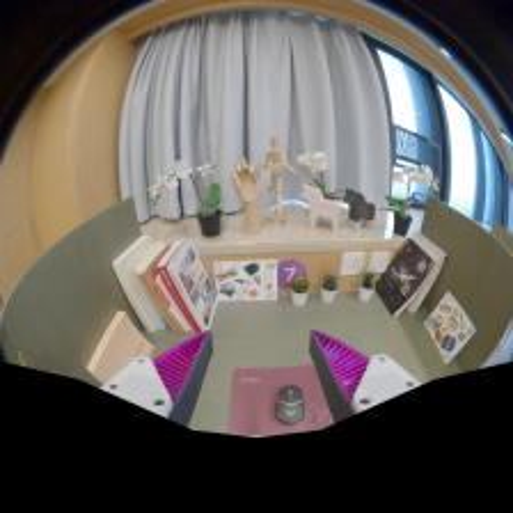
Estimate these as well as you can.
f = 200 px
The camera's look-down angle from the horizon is 29°.
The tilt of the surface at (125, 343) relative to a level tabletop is 77°.
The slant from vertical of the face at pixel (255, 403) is 90°.
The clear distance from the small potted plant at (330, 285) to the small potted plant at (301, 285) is 0.046 meters.
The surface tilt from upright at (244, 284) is 10°.
